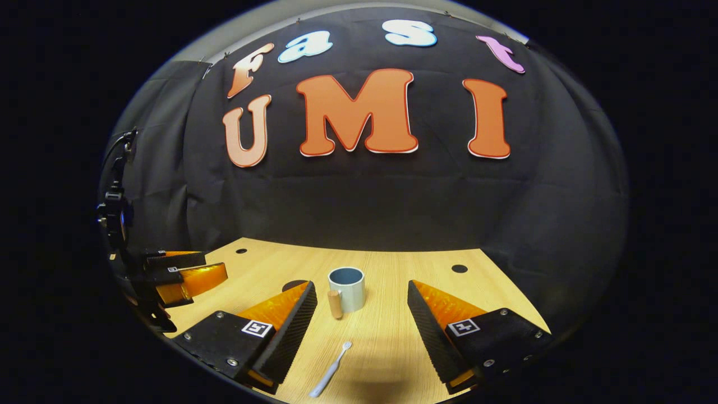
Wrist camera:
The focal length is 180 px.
From the camera's point of view, is the point at <304, 281> more than 30 cm away? True or false?
True.
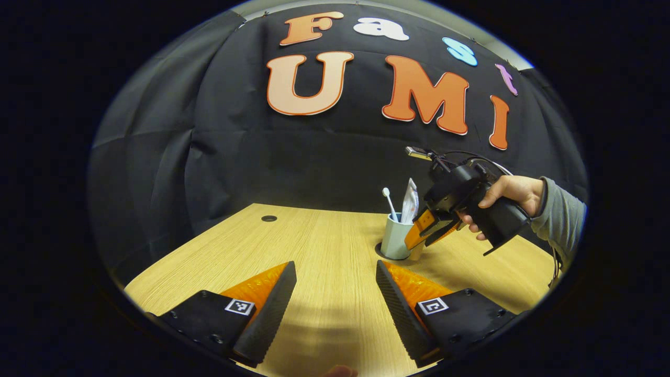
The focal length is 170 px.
From the camera's point of view, is the point at <345, 190> more than 30 cm away? True or false?
True.
